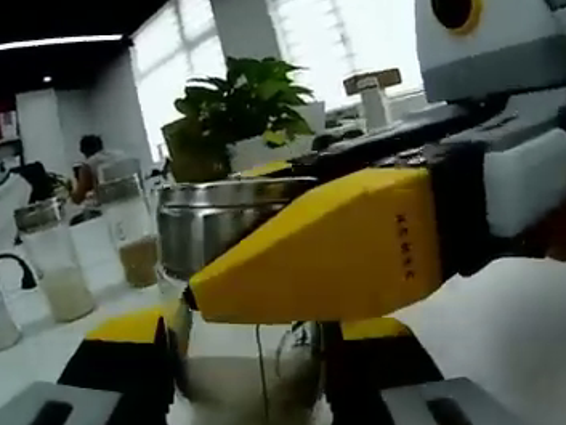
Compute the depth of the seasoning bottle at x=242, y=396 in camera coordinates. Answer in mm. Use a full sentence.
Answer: The seasoning bottle at x=242, y=396 appears at a camera distance of 89mm.
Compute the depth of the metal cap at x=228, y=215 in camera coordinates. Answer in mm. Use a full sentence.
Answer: The metal cap at x=228, y=215 appears at a camera distance of 71mm.
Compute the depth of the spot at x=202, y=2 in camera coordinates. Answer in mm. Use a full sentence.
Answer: The spot at x=202, y=2 appears at a camera distance of 2795mm.
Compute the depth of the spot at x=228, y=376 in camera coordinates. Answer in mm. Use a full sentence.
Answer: The spot at x=228, y=376 appears at a camera distance of 88mm.
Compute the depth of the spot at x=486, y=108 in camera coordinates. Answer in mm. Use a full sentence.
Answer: The spot at x=486, y=108 appears at a camera distance of 114mm.
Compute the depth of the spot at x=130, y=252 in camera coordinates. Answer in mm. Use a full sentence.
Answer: The spot at x=130, y=252 appears at a camera distance of 334mm.
